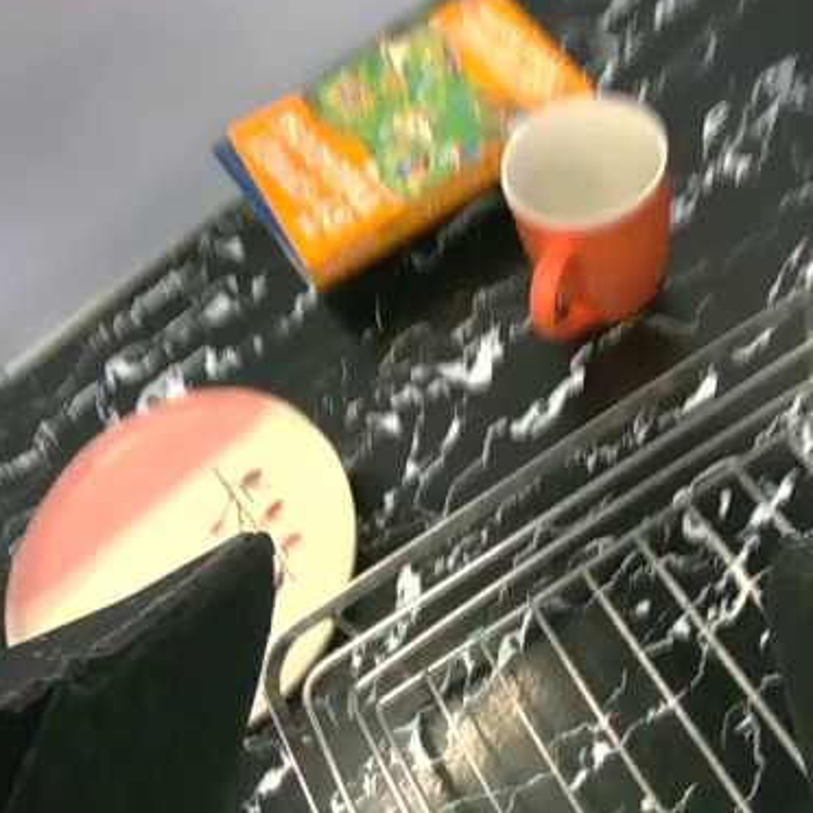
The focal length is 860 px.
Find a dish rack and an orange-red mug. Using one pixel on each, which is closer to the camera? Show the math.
Dish rack: pixel (547, 759), depth: about 40.0 cm
Orange-red mug: pixel (586, 180), depth: about 44.9 cm
Depths: 40.0 < 44.9
Answer: dish rack
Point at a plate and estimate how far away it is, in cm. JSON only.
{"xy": [206, 466], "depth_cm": 50.1}
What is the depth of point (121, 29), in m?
0.544
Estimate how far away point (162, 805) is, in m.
0.104
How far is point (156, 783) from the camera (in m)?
0.102
